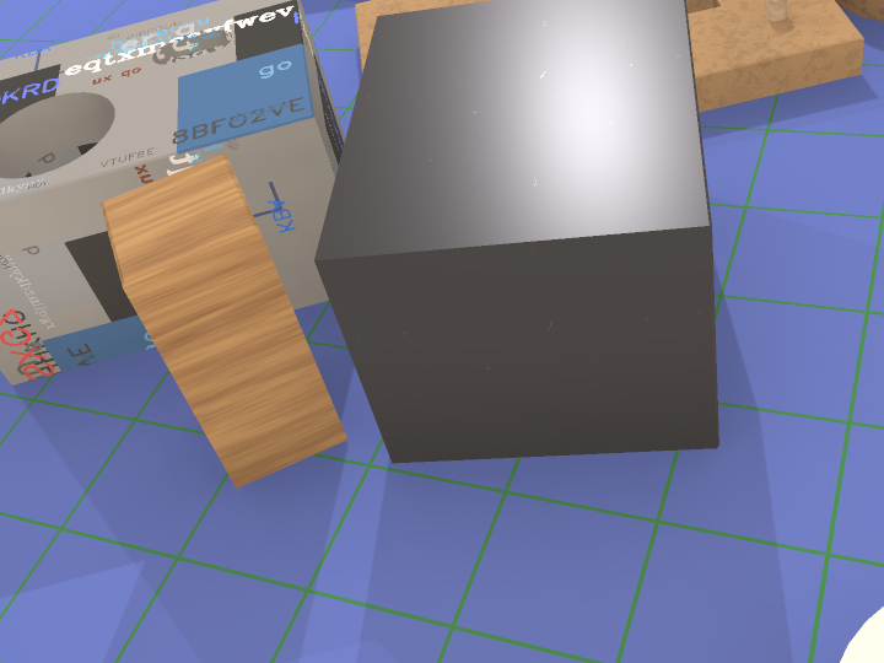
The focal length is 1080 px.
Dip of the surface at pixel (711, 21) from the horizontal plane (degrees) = 0
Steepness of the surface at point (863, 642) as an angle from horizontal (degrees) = 0
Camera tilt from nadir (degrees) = 46
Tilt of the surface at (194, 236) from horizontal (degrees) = 0
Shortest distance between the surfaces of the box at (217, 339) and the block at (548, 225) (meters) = 0.01
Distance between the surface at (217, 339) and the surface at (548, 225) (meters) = 0.07
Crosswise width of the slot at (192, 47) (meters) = 0.01
